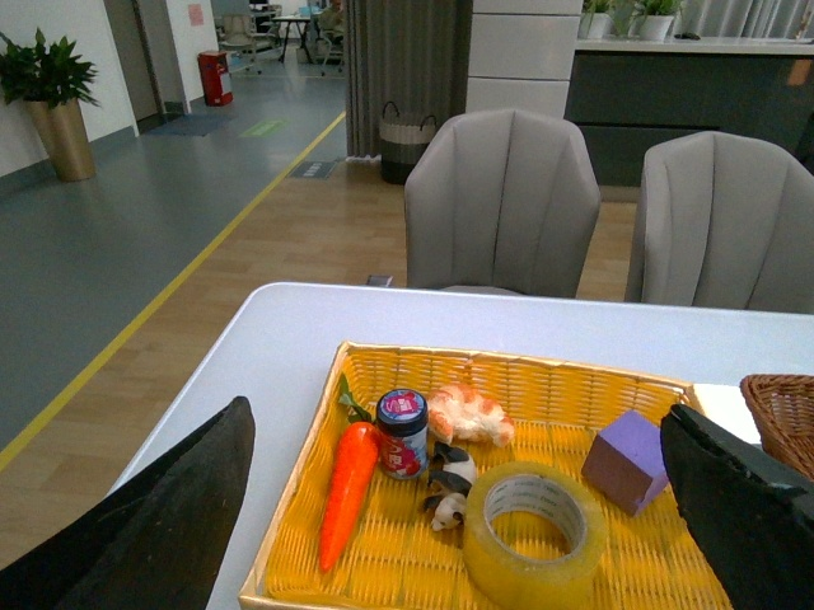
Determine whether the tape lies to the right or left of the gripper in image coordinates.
right
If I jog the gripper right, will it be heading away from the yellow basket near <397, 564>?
yep
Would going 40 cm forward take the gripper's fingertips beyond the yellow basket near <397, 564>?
yep
